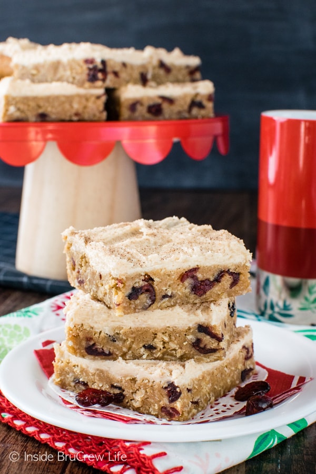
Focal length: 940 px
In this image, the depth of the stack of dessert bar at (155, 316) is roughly 35 cm.
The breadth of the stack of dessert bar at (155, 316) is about 7 cm.
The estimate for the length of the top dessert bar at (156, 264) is 7 cm.
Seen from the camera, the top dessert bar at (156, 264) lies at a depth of 35 cm.
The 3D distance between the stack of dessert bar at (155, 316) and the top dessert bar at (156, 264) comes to 2 cm.
